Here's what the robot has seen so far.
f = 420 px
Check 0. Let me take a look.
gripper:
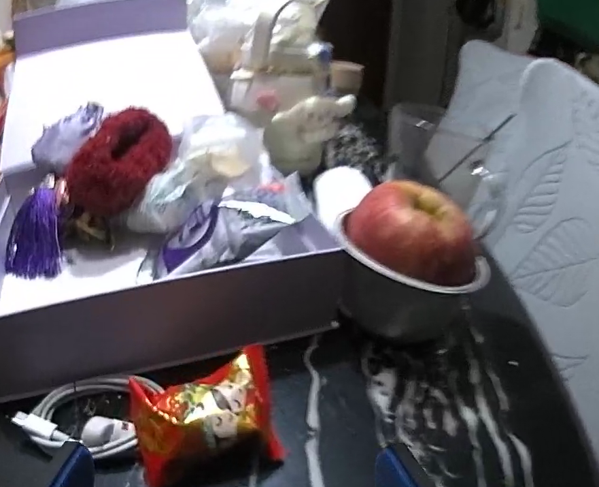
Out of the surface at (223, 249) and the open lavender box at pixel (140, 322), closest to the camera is the open lavender box at pixel (140, 322).
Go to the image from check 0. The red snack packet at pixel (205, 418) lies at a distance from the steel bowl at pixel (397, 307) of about 12.0 cm.
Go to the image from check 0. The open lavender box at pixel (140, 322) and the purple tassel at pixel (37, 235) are 15.1 cm apart.
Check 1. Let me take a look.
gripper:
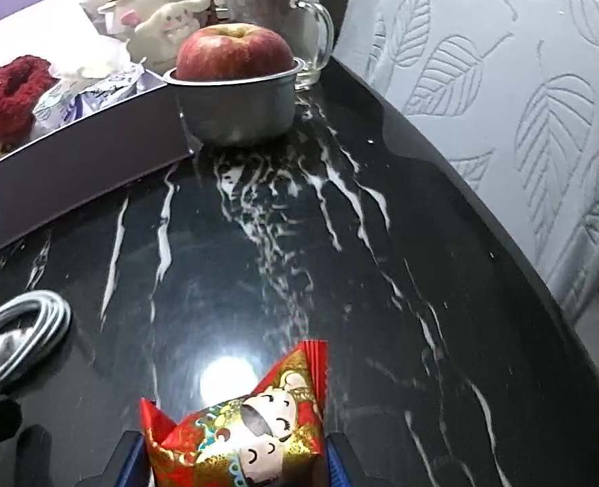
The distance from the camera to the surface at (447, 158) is 43.2 cm.
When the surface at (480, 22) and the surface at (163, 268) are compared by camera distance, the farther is the surface at (480, 22).
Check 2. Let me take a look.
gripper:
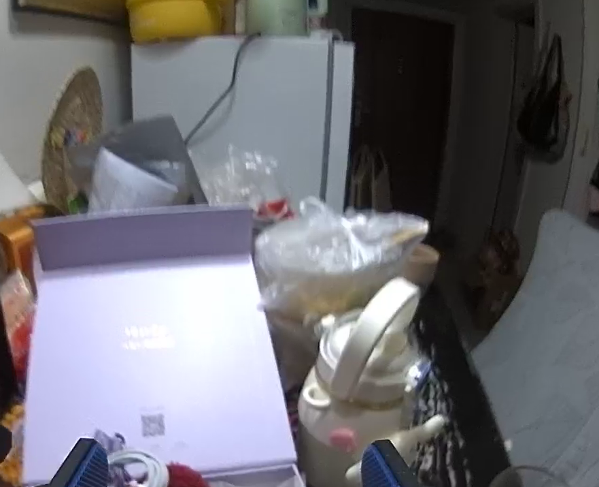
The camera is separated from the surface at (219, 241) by 42.4 cm.
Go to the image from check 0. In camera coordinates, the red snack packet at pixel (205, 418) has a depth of 15.5 cm.
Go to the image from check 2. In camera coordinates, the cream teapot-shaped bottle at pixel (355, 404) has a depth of 29.0 cm.
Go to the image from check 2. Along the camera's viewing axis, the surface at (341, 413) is 29.1 cm out.
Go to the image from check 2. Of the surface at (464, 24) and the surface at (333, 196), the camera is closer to the surface at (333, 196).
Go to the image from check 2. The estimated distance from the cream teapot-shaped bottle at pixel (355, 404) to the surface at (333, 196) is 73.9 cm.
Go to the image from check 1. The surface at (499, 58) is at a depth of 36.7 cm.
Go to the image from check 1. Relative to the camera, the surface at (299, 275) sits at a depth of 19.2 cm.
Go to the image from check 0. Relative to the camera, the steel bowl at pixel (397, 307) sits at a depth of 22.4 cm.
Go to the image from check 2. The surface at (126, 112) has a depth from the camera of 104.9 cm.
